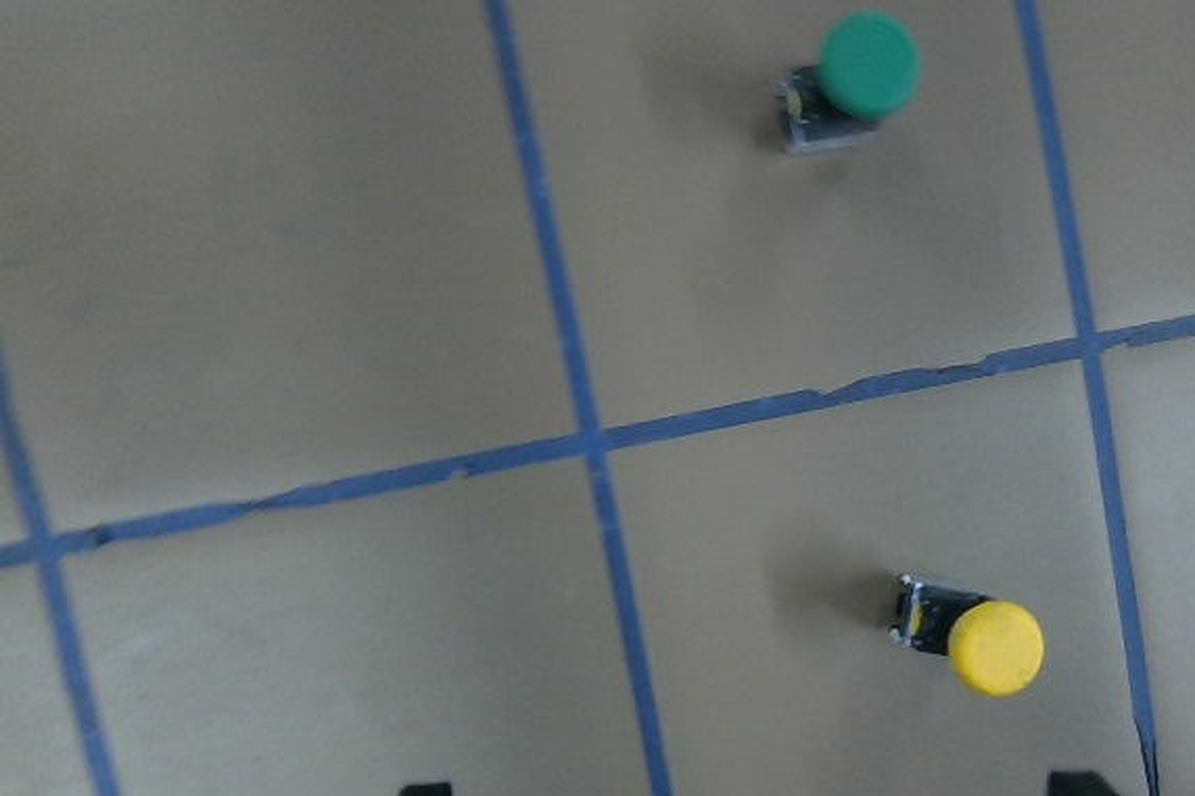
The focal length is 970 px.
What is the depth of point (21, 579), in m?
0.413
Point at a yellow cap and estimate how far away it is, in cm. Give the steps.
Location: (995, 640)
Edges: (996, 600), (996, 696)
Size in the image = 696 − 600 = 96 px
Real size ≈ 3.7 cm
Depth = focal length × real size / size in the image = 970 × 3.7 / 96 = 37.4 cm
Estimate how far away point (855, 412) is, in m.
0.449
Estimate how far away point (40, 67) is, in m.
0.399
